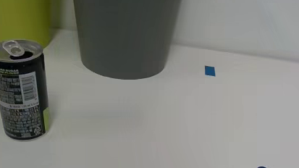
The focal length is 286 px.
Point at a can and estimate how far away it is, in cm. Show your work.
Position in the image: (19, 90)
Opposite edges: (13, 39), (26, 139)
Apparent size = sqrt((26 - 13)^2 + (139 - 39)^2) = 101 px
True size: about 11.0 cm
Distance from the camera = focal length * true size / apparent size = 286 * 11.0 / 101 = 31.1 cm
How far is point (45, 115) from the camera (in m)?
0.33
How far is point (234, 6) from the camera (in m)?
0.57
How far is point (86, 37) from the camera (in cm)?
44.8
